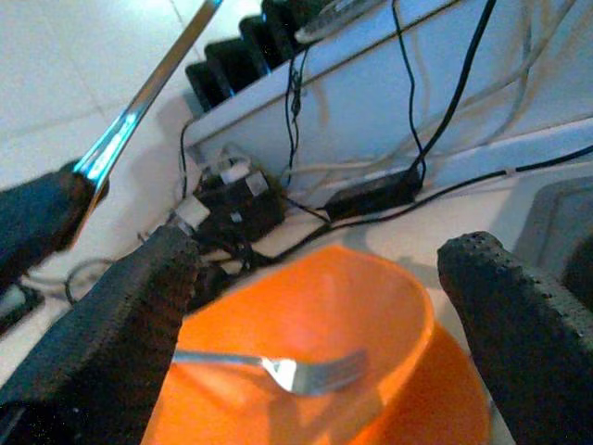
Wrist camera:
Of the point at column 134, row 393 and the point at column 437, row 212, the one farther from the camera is the point at column 437, row 212.
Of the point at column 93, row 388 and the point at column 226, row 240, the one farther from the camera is the point at column 226, row 240.
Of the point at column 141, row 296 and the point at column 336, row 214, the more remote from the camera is the point at column 336, row 214.
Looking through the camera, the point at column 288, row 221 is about six hundred fifty-one millimetres away.
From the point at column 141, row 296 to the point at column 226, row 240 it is five hundred forty-eight millimetres.
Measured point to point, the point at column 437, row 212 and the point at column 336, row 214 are one hundred fifty-five millimetres apart.
